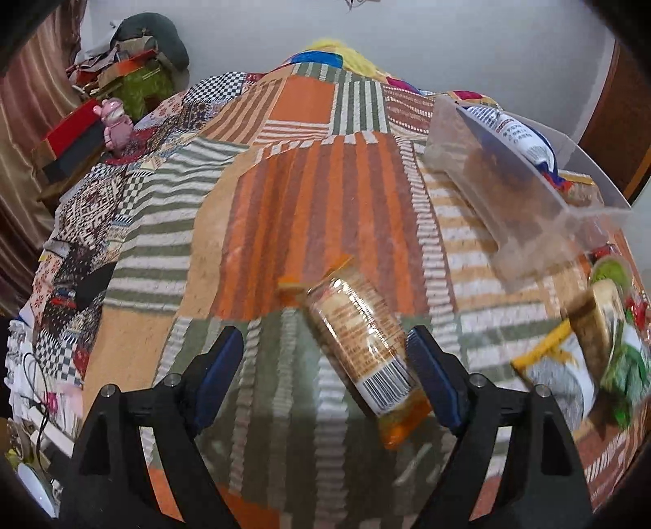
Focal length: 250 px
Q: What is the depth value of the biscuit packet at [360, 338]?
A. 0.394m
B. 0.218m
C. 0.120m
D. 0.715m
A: C
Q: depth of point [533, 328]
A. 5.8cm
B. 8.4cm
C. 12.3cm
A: C
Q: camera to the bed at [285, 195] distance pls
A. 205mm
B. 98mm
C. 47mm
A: A
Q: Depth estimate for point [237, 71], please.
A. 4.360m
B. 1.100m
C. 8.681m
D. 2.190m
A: B
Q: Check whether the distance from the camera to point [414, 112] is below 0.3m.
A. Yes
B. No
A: B
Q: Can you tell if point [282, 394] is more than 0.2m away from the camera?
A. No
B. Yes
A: A
